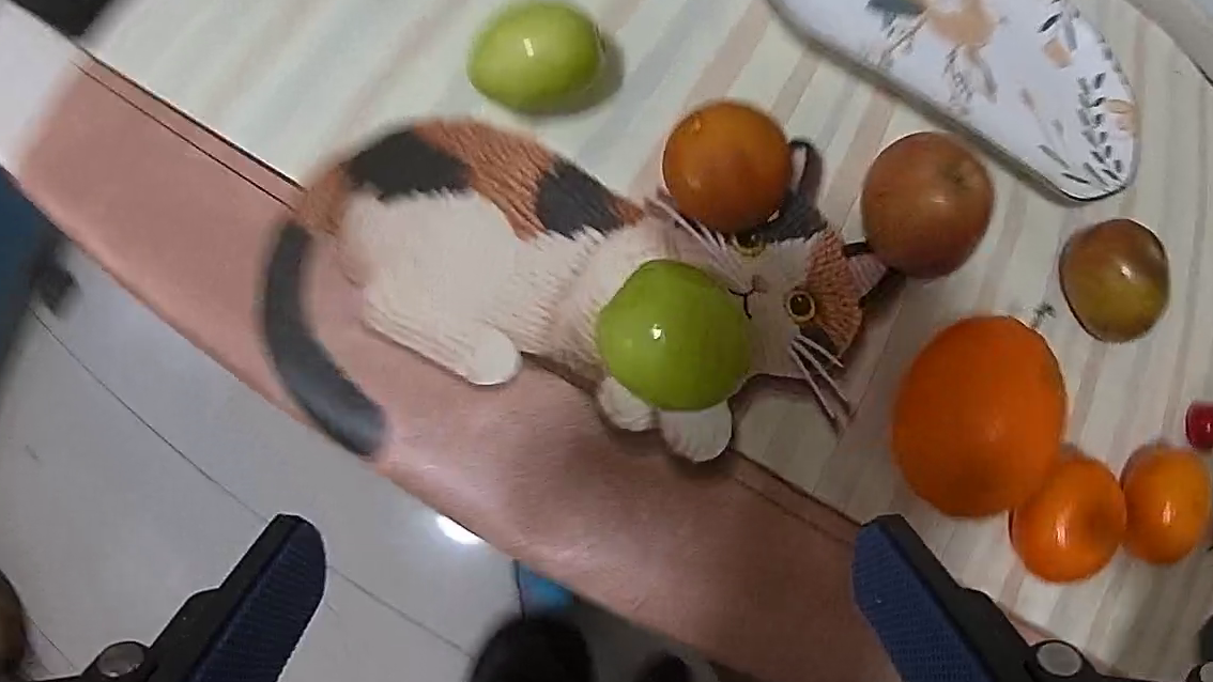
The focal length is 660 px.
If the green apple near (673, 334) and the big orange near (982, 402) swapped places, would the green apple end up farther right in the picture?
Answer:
yes
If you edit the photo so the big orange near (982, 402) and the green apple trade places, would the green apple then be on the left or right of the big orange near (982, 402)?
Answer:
right
